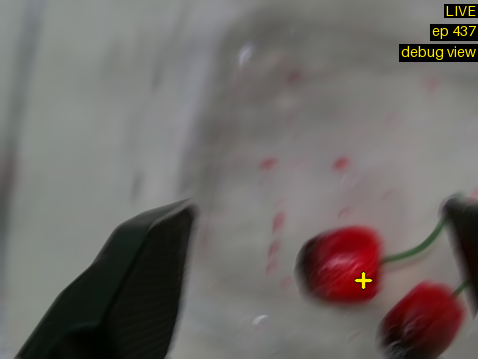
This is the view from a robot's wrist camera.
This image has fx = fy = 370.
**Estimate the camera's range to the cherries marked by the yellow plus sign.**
I'd say 12 cm.

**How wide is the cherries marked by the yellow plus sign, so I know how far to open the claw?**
Somewhere near 3 cm.

